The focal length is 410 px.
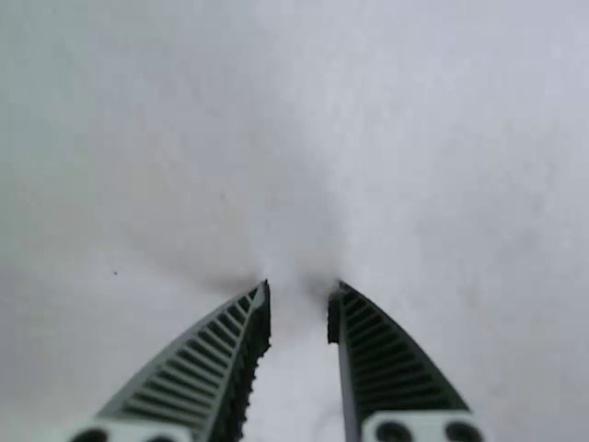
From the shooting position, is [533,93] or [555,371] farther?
[555,371]

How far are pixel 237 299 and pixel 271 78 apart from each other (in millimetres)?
58

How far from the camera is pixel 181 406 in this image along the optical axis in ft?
0.273

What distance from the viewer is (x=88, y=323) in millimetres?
125

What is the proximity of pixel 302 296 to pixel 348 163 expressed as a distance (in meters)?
0.042

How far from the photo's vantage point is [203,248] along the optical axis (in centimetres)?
11.9

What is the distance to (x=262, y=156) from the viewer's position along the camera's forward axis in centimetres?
11.2

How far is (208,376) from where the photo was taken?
0.298 ft

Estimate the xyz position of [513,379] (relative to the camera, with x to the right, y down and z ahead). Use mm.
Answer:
(71, 51, 135)

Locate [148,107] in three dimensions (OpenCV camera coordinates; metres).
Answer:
(-0.038, -0.029, 0.108)

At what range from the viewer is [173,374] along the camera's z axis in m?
0.090

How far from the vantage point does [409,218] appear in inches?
4.67

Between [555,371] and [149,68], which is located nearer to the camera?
[149,68]

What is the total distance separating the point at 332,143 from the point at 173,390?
71 millimetres

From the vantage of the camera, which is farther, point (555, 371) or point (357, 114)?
point (555, 371)

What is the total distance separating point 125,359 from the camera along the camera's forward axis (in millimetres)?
129

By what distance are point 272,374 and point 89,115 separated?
92 millimetres

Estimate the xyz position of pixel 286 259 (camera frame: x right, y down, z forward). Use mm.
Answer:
(-2, 11, 121)

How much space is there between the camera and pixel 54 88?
0.106 meters

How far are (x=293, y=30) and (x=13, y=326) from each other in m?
0.117
